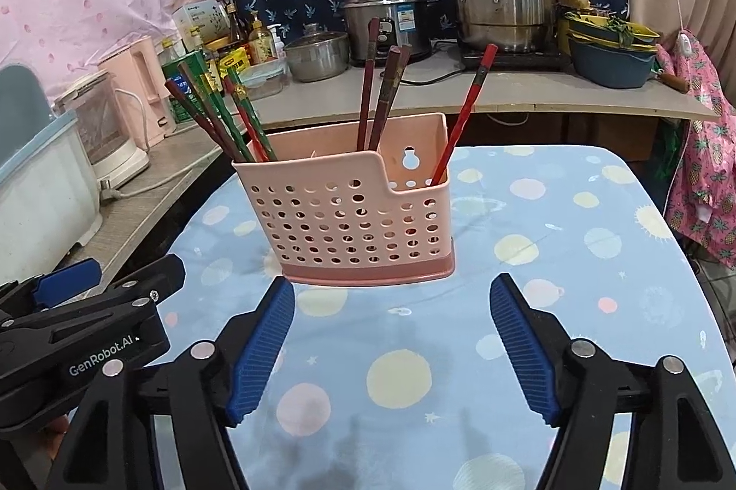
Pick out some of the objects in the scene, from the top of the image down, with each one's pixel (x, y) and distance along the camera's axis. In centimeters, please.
yellow plastic basket: [595, 26], 55.6 cm
metal pot with lid: [317, 55], 83.0 cm
red chopstick: [487, 60], 25.9 cm
blue plastic basin: [613, 68], 58.8 cm
pink plastic basket: [331, 214], 28.4 cm

